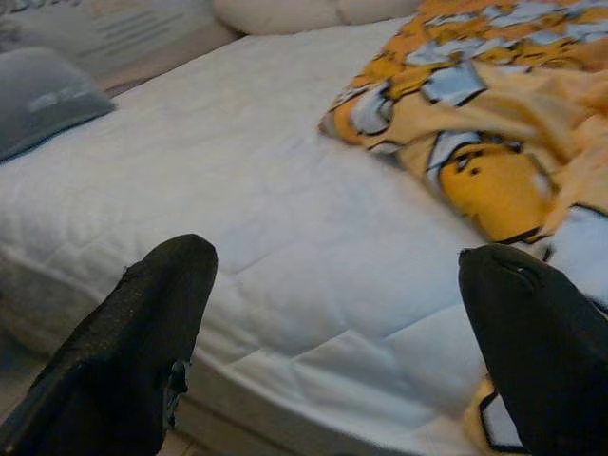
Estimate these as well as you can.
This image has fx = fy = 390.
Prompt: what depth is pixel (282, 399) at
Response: 41.3 cm

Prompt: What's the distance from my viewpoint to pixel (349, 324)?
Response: 36.7 cm

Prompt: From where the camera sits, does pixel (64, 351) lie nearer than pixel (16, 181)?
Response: yes

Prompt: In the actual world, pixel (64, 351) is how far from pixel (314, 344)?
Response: 34.0 cm

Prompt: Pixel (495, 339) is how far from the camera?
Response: 8.4 cm

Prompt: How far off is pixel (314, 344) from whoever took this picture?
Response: 38.4 cm

